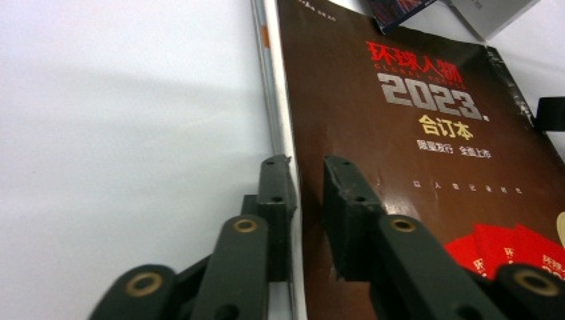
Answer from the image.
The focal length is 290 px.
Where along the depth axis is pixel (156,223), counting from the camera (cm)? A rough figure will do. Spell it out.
nine centimetres
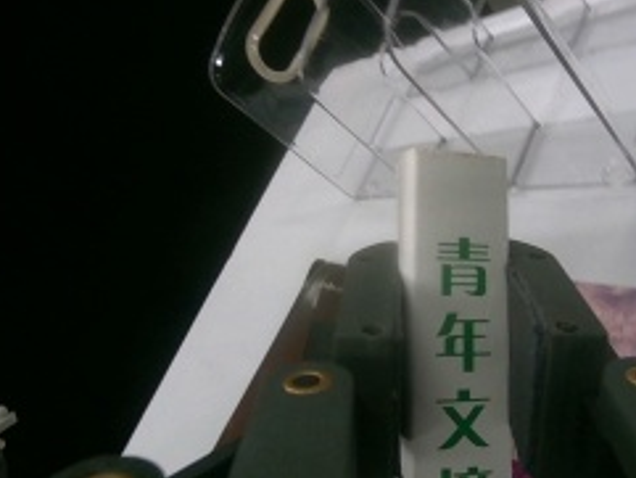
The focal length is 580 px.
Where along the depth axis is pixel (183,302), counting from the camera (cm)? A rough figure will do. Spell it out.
one hundred thirty-nine centimetres
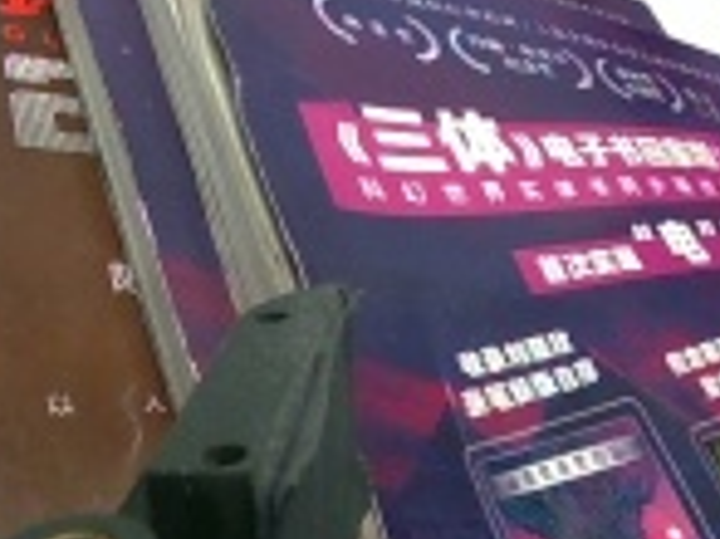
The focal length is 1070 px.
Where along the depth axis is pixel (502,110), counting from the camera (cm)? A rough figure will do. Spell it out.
twenty-two centimetres
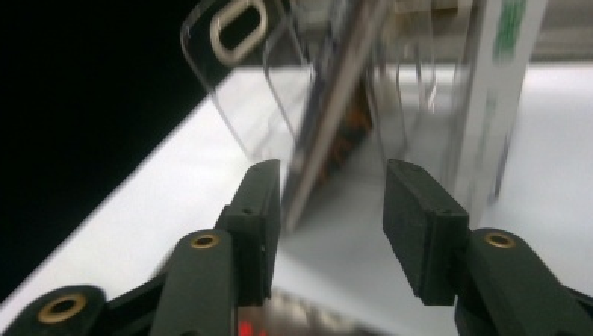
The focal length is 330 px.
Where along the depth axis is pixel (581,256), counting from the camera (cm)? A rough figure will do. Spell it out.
nineteen centimetres
